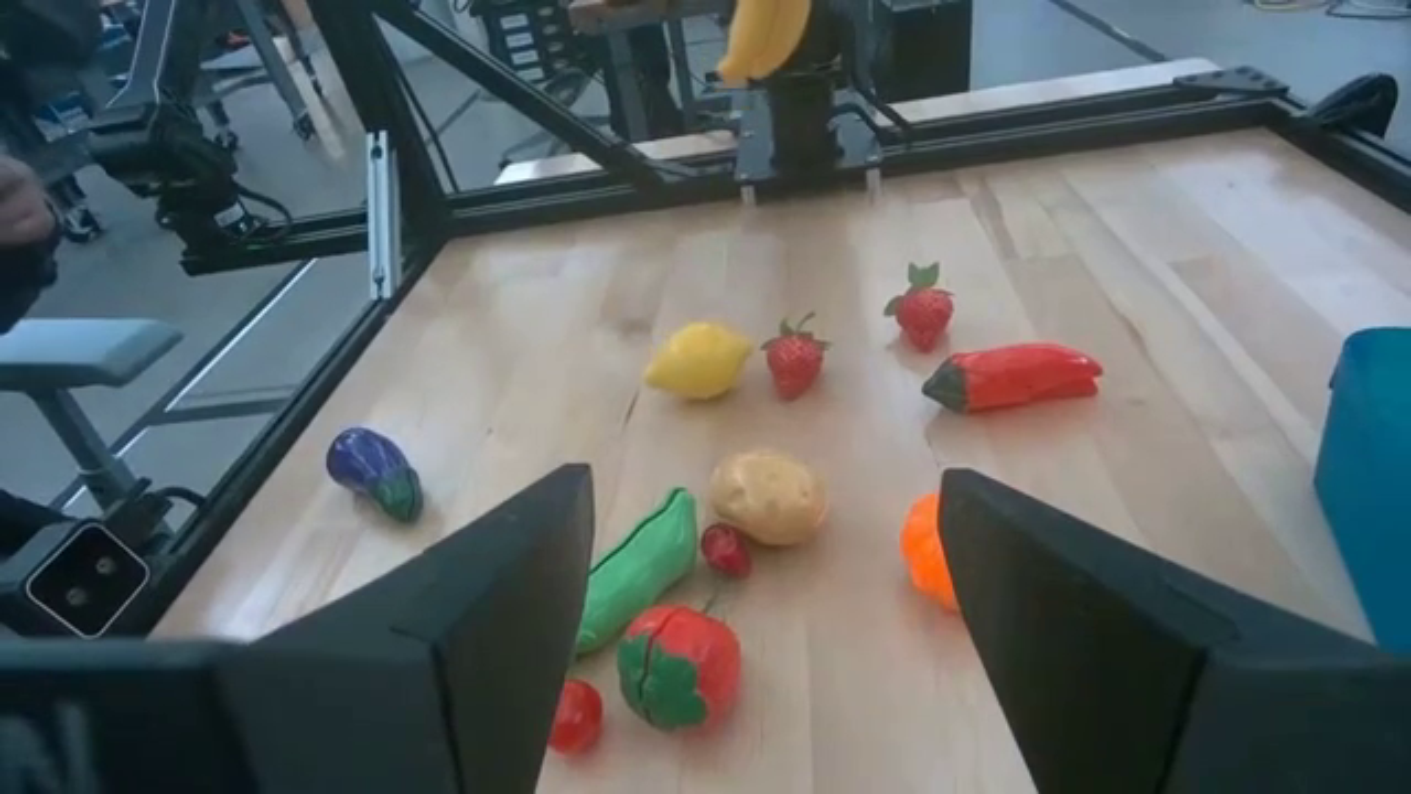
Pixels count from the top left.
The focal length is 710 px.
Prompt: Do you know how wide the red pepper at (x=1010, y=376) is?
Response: 0.029 m

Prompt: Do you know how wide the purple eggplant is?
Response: 0.030 m

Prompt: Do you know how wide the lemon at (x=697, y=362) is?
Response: 0.046 m

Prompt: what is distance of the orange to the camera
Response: 0.275 m

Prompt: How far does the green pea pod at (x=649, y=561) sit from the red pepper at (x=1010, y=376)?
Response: 0.203 m

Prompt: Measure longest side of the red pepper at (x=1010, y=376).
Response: 0.088 m

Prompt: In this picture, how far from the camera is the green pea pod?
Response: 0.303 m

